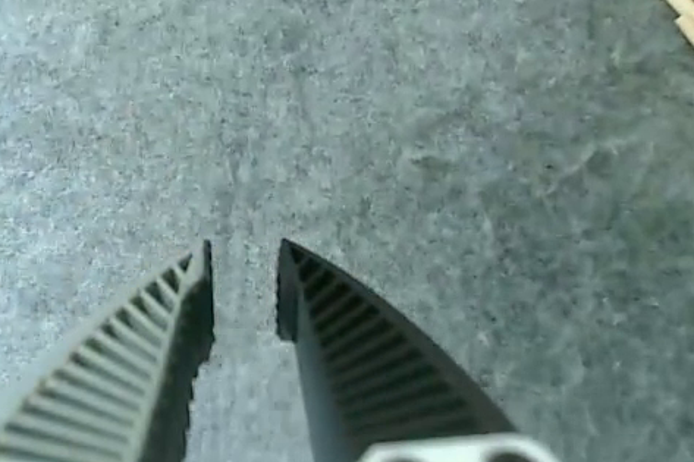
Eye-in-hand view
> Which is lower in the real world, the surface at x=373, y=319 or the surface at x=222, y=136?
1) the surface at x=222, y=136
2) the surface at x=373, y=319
1
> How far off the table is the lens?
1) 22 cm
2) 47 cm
1
